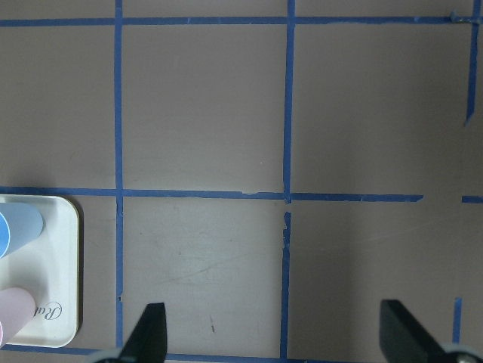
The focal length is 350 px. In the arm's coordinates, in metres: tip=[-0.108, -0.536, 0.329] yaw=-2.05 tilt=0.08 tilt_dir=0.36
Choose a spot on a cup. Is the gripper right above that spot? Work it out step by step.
Cup: pixel (20, 219)
Spot straight below the gripper: (266, 210)
Error right in the image ~ -0.321 m
Error up in the image ~ -0.005 m
Image right, in the arm's axes = (cos(yaw), sin(yaw)) = (cos(-2.05), sin(-2.05)) = (-0.461, -0.887)
Image up, in the arm's axes = (-sin(yaw), cos(yaw)) = (0.887, -0.461)
Move = error right * image right + error up * image up = -0.321 * (-0.461, -0.887) + (-0.005) * (0.887, -0.461) = (0.144, 0.287) m
New position = tip + move = (-0.108, -0.536) + (0.144, 0.287) = (0.036, -0.249) m
Distance to move = sqrt(0.144**2 + 0.287**2) = 0.321 m
Lined up (within 0.02 m)? 0.321 >= 0.02, so no
